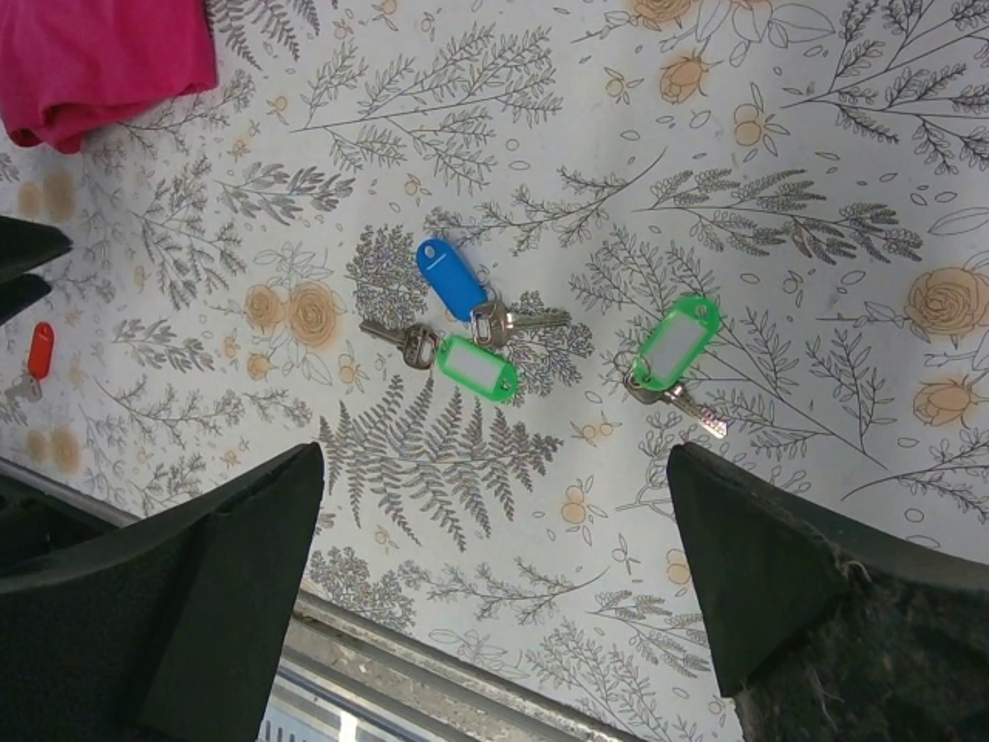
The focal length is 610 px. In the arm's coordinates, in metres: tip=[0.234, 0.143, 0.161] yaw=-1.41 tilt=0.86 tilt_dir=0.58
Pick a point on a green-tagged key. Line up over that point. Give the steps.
Green-tagged key: at (469, 364)
Going straight down, the gripper lands at: (640, 386)
Error right in the picture ≈ -0.092 m
Error up in the picture ≈ 0.008 m
Picture right, in the arm's axes = (cos(yaw), sin(yaw)) = (cos(-1.41), sin(-1.41)) = (0.160, -0.987)
Picture up, in the arm's axes = (-sin(yaw), cos(yaw)) = (0.987, 0.160)
Move = error right * picture right + error up * picture up = -0.092 * (0.160, -0.987) + 0.008 * (0.987, 0.160) = (-0.007, 0.092) m
Goal = tip + move = (0.234, 0.143) + (-0.007, 0.092) = (0.227, 0.235) m
Length of the move = sqrt((-0.007)^2 + 0.092^2) = 0.092 m
Already lined up (within 0.02 m)? 0.092 >= 0.02, so no
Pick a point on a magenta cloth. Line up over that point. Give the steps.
Magenta cloth: at (84, 62)
Going straight down, the gripper lands at: (640, 386)
Error right in the picture ≈ -0.353 m
Error up in the picture ≈ 0.198 m
Picture right, in the arm's axes = (cos(yaw), sin(yaw)) = (cos(-1.41), sin(-1.41)) = (0.160, -0.987)
Picture up, in the arm's axes = (-sin(yaw), cos(yaw)) = (0.987, 0.160)
Move = error right * picture right + error up * picture up = -0.353 * (0.160, -0.987) + 0.198 * (0.987, 0.160) = (0.139, 0.380) m
Goal = tip + move = (0.234, 0.143) + (0.139, 0.380) = (0.373, 0.523) m
Length of the move = sqrt(0.139^2 + 0.380^2) = 0.405 m
Already lined up (within 0.02 m)? 0.405 >= 0.02, so no
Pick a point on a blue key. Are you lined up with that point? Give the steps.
Blue key: at (448, 274)
Going straight down, the gripper lands at: (640, 386)
Error right in the picture ≈ -0.095 m
Error up in the picture ≈ 0.055 m
Picture right, in the arm's axes = (cos(yaw), sin(yaw)) = (cos(-1.41), sin(-1.41)) = (0.160, -0.987)
Picture up, in the arm's axes = (-sin(yaw), cos(yaw)) = (0.987, 0.160)
Move = error right * picture right + error up * picture up = -0.095 * (0.160, -0.987) + 0.055 * (0.987, 0.160) = (0.039, 0.103) m
Goal = tip + move = (0.234, 0.143) + (0.039, 0.103) = (0.273, 0.246) m
Length of the move = sqrt(0.039^2 + 0.103^2) = 0.110 m
Lined up (within 0.02 m)? 0.110 >= 0.02, so no
